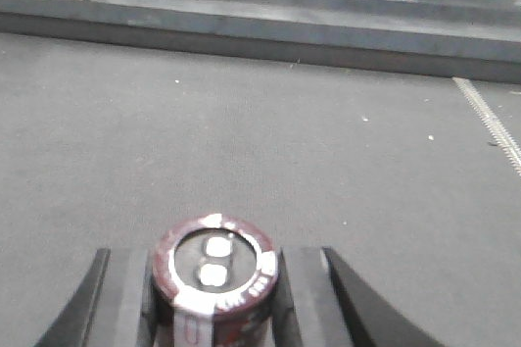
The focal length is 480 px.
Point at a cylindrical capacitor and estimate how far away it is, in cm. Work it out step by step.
Location: (215, 263)
Edges: (159, 308), (269, 308)
Apparent size = 269 − 159 = 110 px
Real size ≈ 2.3 cm
Distance from the camera = focal length × real size / apparent size = 480 × 2.3 / 110 = 10.0 cm
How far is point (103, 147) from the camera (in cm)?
64.3
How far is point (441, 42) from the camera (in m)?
0.823
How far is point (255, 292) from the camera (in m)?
0.102
